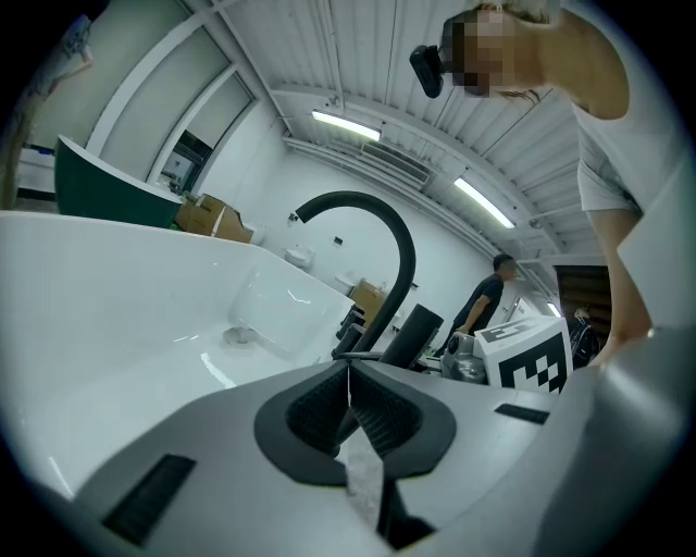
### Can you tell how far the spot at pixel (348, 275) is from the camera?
Roughly 11.1ft.

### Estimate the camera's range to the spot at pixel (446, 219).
Close to 9.2ft.

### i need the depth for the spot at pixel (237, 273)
2.8ft from the camera.

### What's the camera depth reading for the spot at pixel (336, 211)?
It's about 10.9ft away.

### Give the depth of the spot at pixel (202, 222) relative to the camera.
I'd estimate 5.3ft.

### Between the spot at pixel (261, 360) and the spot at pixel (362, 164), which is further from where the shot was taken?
The spot at pixel (362, 164), by depth.

